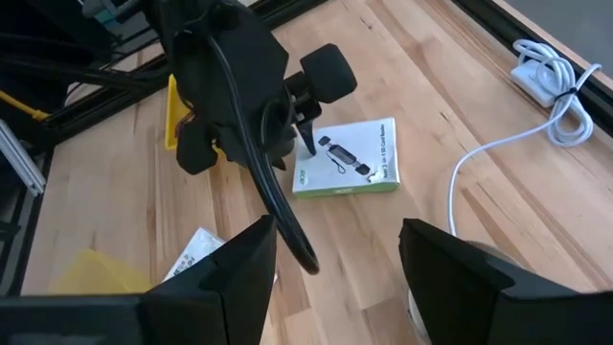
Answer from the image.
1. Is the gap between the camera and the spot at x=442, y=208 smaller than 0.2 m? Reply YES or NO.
NO
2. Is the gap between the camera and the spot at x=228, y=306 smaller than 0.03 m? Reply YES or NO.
NO
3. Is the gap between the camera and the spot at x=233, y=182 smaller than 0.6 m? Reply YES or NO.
YES
